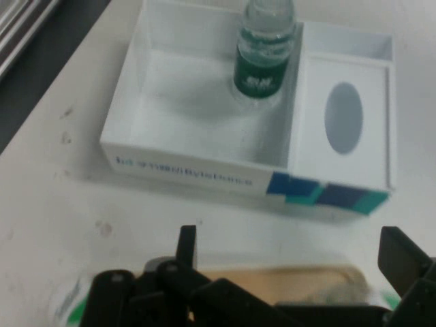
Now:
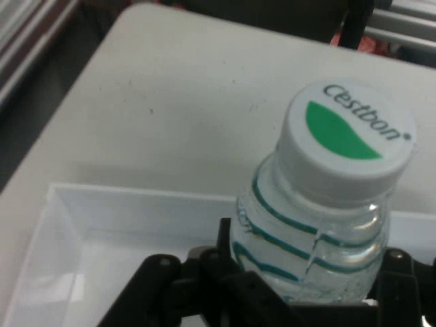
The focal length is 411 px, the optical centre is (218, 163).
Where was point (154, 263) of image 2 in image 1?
on the gripper
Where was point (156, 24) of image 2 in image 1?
out of view
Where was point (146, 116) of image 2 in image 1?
out of view
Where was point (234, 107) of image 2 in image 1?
out of view
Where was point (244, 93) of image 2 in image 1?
out of view
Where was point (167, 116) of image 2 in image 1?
out of view
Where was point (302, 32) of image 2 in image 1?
out of view
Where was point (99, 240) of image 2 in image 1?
[160, 39]
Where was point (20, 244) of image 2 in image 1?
[112, 38]
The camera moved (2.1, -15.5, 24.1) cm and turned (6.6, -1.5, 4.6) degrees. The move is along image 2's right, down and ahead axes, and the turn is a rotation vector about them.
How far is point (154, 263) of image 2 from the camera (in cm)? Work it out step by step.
Match in image 1: it moves with the camera, so can't triangulate
Estimated depth ~ 12.9 cm
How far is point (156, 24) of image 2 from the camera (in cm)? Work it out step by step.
Match in image 1: out of view, so can't triangulate
Estimated depth ~ 46.6 cm
